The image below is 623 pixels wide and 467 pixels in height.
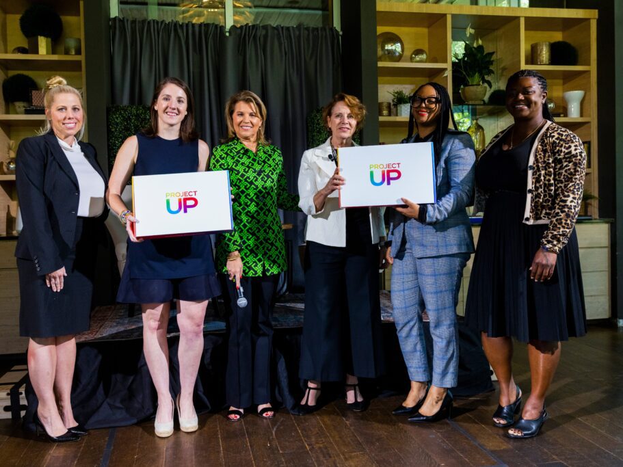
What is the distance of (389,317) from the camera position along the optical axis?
128 inches

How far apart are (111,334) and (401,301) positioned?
1465mm

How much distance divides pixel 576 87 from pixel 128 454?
15.2 feet

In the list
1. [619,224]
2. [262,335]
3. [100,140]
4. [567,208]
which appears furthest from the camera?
[619,224]

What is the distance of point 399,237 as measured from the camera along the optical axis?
266 centimetres

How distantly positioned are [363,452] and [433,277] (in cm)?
78

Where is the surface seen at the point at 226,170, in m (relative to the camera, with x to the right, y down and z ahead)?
(-0.34, -0.26, 2.42)

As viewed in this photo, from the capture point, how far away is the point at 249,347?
8.89ft

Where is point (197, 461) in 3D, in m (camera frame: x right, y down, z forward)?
(-0.45, 0.89, 2.34)

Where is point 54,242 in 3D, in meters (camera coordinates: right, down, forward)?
(-1.02, 0.04, 2.36)

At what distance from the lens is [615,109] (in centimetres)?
473

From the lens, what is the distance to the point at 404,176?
2492 millimetres

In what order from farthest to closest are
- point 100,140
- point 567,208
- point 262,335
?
point 100,140
point 262,335
point 567,208

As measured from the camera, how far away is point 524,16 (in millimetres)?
4888

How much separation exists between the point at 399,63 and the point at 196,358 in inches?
117

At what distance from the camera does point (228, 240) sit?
264 centimetres

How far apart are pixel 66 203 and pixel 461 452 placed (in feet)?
6.15

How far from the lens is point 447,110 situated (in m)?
2.58

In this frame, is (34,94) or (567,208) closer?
(567,208)

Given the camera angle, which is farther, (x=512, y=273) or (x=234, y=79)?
(x=234, y=79)

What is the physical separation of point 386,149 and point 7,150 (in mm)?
3185

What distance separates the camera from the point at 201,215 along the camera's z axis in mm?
2367

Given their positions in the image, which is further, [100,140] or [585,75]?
[585,75]
